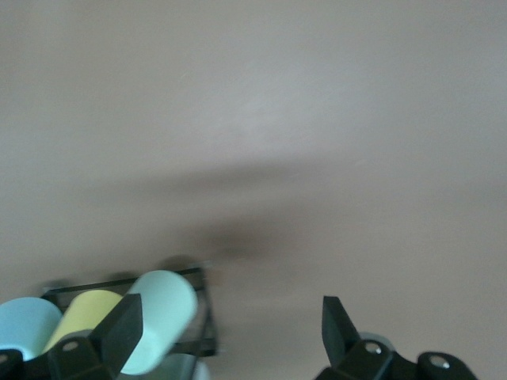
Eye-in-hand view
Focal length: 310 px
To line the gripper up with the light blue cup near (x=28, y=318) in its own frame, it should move 237 mm to the left and 100 mm down.
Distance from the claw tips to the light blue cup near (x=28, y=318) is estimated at 304 mm.
